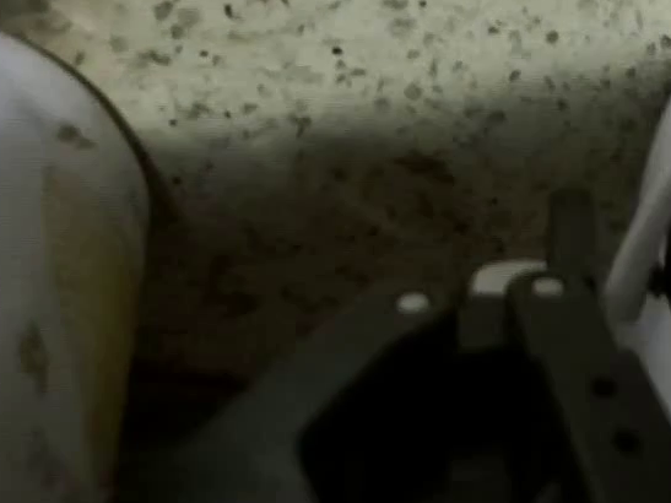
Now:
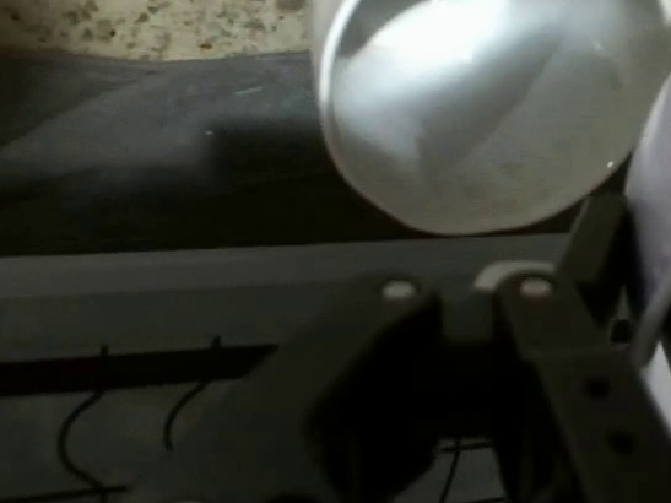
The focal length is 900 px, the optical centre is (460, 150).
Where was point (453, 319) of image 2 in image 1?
on the gripper
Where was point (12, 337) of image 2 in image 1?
out of view
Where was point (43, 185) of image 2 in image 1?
out of view
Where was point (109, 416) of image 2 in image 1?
out of view
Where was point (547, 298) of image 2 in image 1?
on the gripper
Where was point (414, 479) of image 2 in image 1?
on the gripper
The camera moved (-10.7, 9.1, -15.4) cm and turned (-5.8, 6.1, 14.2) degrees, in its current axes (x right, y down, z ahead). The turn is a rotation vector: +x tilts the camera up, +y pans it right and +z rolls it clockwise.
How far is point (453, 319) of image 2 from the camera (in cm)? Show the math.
Same point in image 1: it moves with the camera, so can't triangulate
Depth ≈ 11.9 cm
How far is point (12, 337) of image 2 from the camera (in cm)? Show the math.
Same point in image 1: out of view, so can't triangulate
Depth ≈ 28.9 cm
